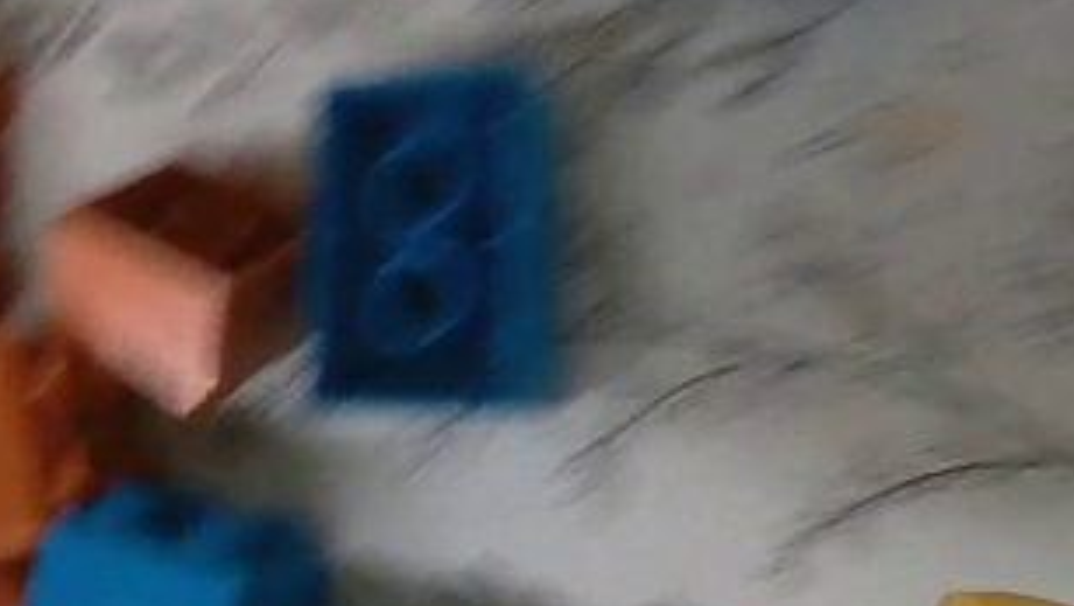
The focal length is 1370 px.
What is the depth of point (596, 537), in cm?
19.5
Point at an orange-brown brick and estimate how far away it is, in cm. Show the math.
Position in the image: (173, 271)
Endpoints: (89, 346), (286, 201)
Size in pixels = sqrt((286 - 89)^2 + (346 - 201)^2) = 245 px
Physical size: about 3.7 cm
Depth = focal length * physical size / size in pixels = 1370 * 3.7 / 245 = 20.7 cm
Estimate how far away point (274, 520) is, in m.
0.209
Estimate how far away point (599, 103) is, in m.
0.208
